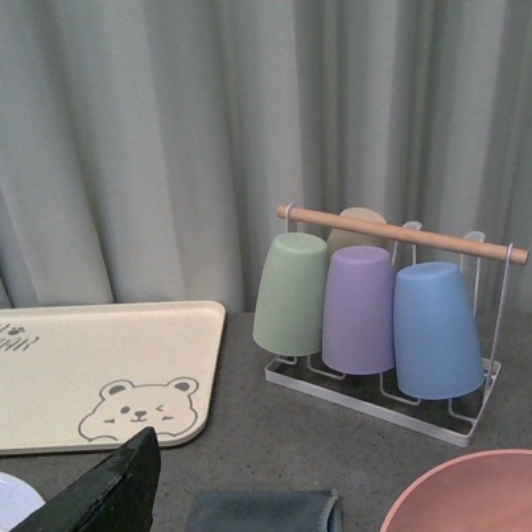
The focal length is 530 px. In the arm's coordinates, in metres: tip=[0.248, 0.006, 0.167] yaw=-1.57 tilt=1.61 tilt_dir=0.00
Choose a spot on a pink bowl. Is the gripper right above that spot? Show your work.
Pink bowl: at (428, 507)
Where the gripper would land: below the image
Gap right in the image ≈ 0.055 m
Gap up in the image ≈ 0.167 m
Image right, in the arm's axes = (cos(yaw), sin(yaw)) = (cos(-1.57), sin(-1.57)) = (0.001, -1.000)
Image up, in the arm's axes = (-sin(yaw), cos(yaw)) = (1.000, 0.001)
Move = gap right * image right + gap up * image up = 0.055 * (0.001, -1.000) + 0.167 * (1.000, 0.001) = (0.167, -0.055) m
New position = tip + move = (0.248, 0.006) + (0.167, -0.055) = (0.415, -0.049) m
Length of the move = sqrt(0.167^2 + (-0.055)^2) = 0.176 m
Lined up (within 0.02 m)? 0.176 >= 0.02, so no
